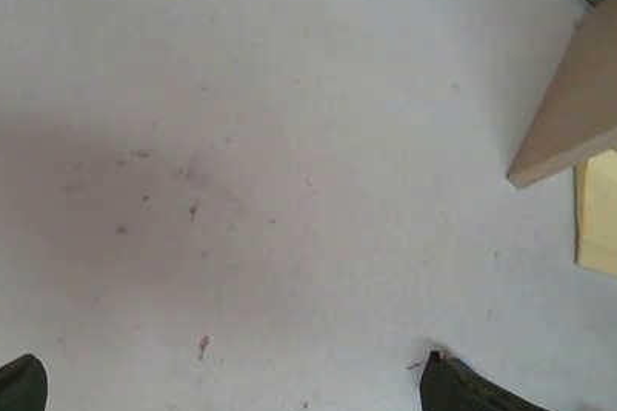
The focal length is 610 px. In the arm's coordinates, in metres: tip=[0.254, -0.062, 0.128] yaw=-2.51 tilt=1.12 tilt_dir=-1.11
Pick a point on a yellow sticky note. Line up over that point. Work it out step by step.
Yellow sticky note: at (613, 180)
Going straight down, the gripper lands at: (139, 393)
Error right in the picture ≈ 0.283 m
Error up in the picture ≈ 0.133 m
Picture right, in the arm's axes = (cos(yaw), sin(yaw)) = (cos(-2.51), sin(-2.51)) = (-0.807, -0.590)
Picture up, in the arm's axes = (-sin(yaw), cos(yaw)) = (0.590, -0.807)
Move = error right × picture right + error up × picture up = 0.283 × (-0.807, -0.590) + 0.133 × (0.590, -0.807) = (-0.150, -0.274) m
Target = tip + move = (0.254, -0.062) + (-0.150, -0.274) = (0.104, -0.336) m
Distance to move = √((-0.150)² + (-0.274)²) = 0.312 m
Lined up before the move (within 0.02 m)? 0.312 ≥ 0.02, so no
